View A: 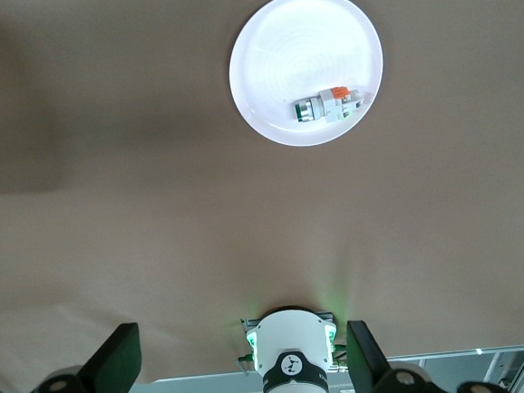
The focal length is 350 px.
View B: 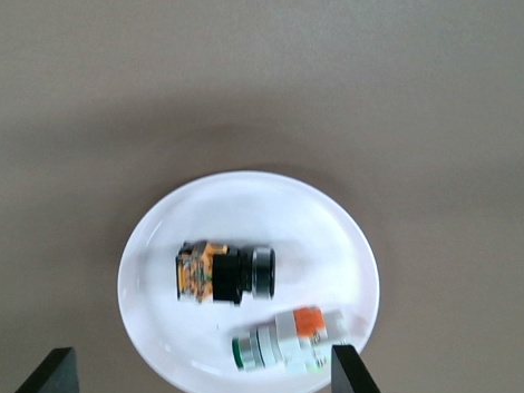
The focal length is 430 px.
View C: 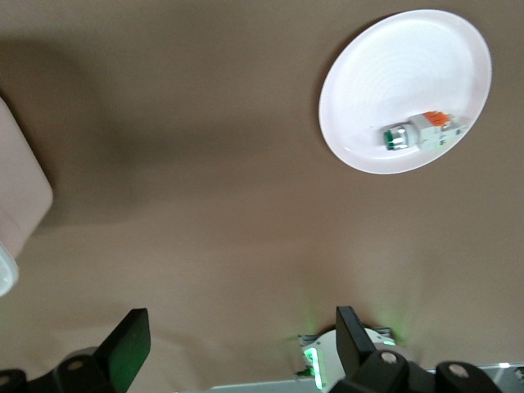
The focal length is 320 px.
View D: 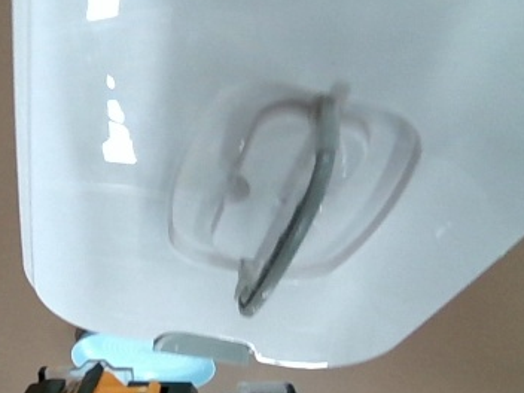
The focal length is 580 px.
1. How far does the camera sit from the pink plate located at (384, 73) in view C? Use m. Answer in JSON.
{"answer_m": 0.348}
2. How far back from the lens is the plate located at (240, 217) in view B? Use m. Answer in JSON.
{"answer_m": 0.304}
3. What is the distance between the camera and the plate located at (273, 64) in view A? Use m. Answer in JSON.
{"answer_m": 0.428}
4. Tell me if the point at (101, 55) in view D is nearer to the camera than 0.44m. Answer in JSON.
{"answer": true}
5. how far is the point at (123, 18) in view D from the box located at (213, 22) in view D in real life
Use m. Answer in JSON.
{"answer_m": 0.030}
